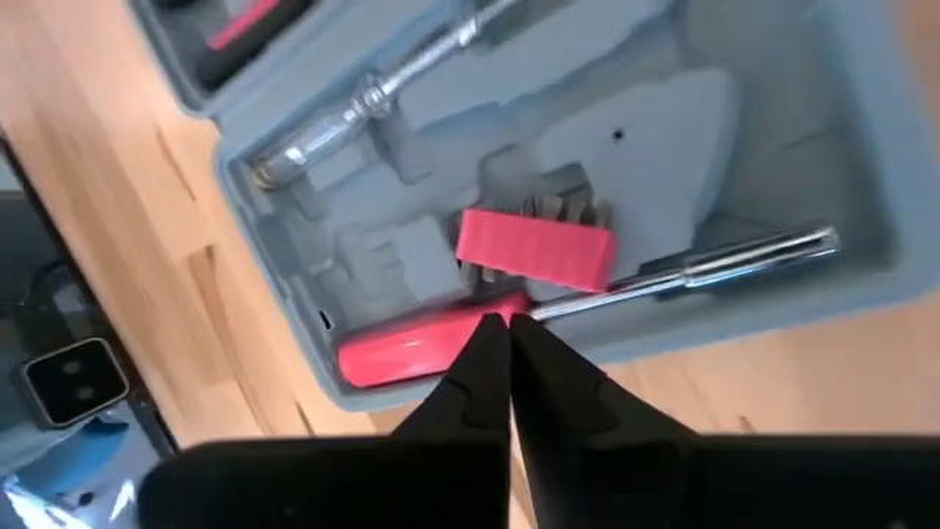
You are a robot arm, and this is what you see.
- the red bit holder long side (centimetres): 5.1
- camera-nearest of the red bit holder and the red-handled screwdriver: red bit holder
- the red bit holder measured width (centimetres): 1.9
- distance the red bit holder near column 536, row 247 to the red-handled screwdriver near column 426, row 346 (centimetres): 6.7
